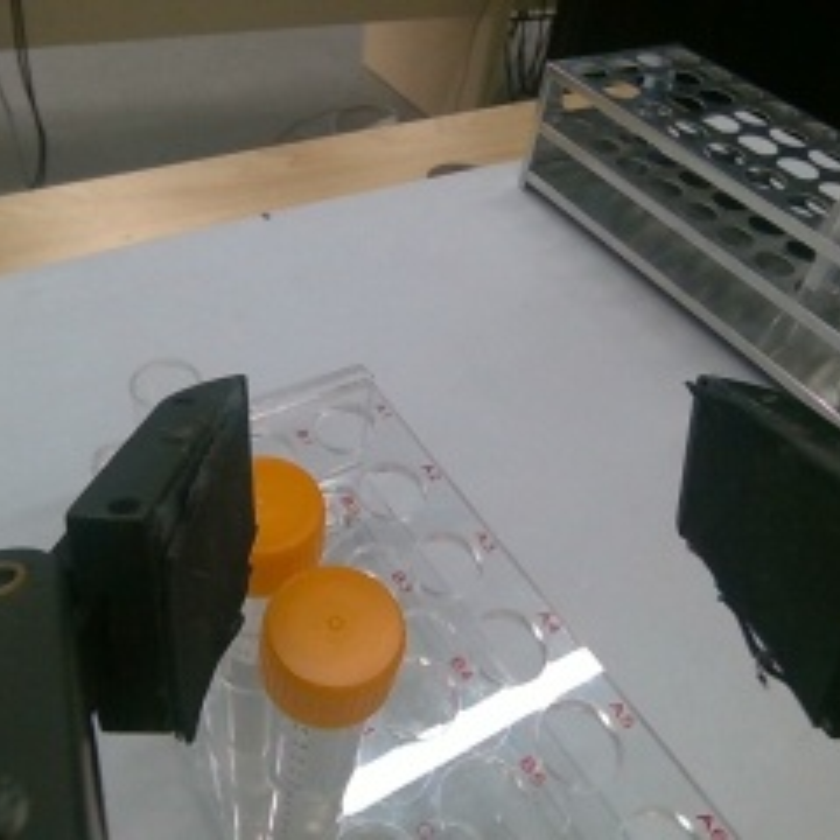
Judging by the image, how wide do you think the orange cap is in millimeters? 20 millimeters.
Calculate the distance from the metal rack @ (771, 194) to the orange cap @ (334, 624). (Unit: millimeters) 302 millimeters.
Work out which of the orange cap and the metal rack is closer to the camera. The orange cap.
